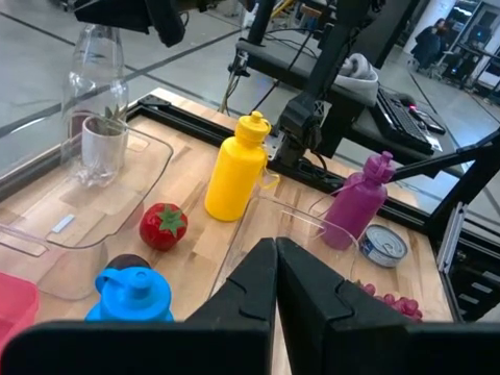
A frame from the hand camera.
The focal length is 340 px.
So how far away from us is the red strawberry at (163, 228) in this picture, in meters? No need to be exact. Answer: The red strawberry at (163, 228) has a depth from the camera of 0.46 m.
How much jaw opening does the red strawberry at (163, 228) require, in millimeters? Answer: From the image, the width of the red strawberry at (163, 228) is estimated at 66 mm.
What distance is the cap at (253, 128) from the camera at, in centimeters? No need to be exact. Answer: Measured from the camera, the cap at (253, 128) is 50 cm away.
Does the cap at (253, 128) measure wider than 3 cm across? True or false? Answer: True.
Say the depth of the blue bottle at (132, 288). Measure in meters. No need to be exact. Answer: The blue bottle at (132, 288) is at a depth of 0.22 m.
